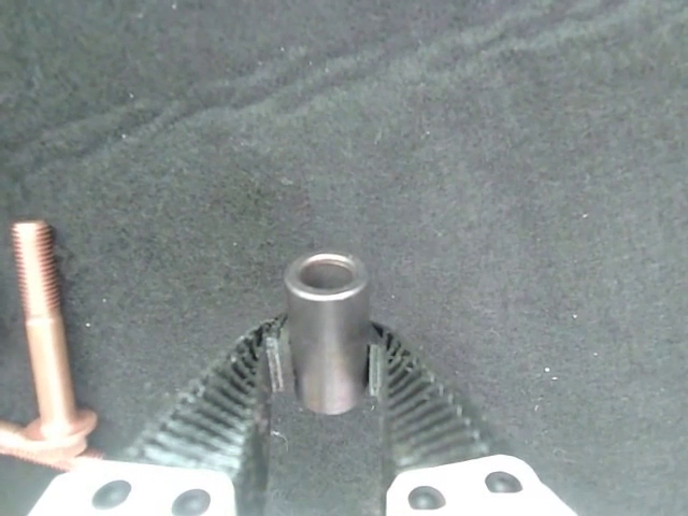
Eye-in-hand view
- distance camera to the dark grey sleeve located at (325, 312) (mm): 104
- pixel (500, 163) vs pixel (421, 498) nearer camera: pixel (421, 498)
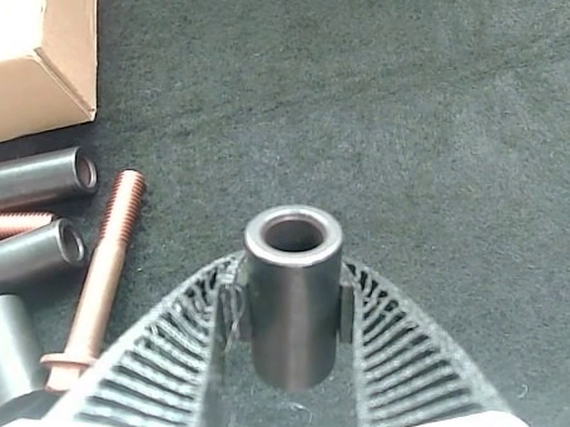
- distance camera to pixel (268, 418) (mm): 174
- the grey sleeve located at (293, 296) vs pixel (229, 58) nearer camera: grey sleeve located at (293, 296)
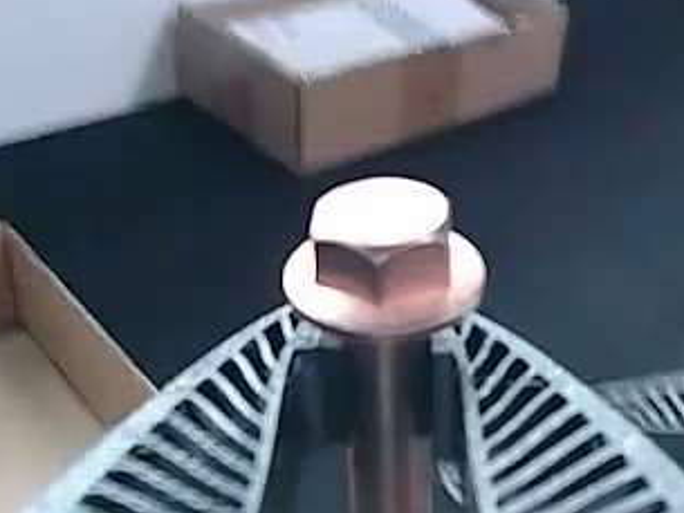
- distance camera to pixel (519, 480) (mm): 91
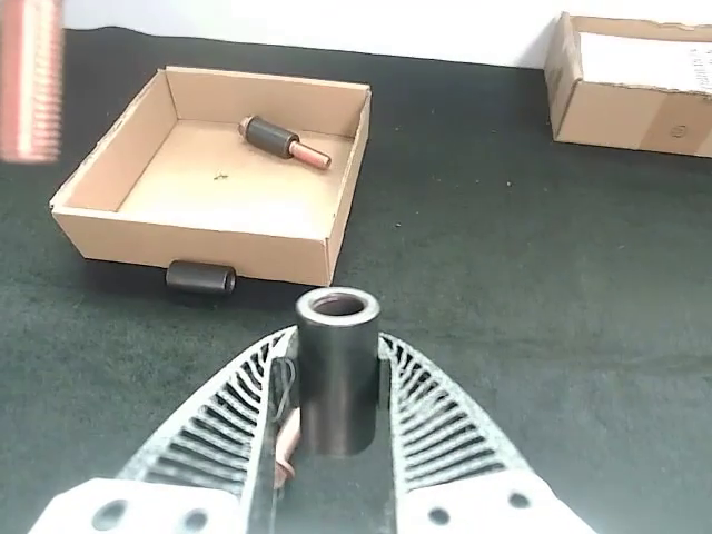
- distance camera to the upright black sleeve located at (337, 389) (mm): 115
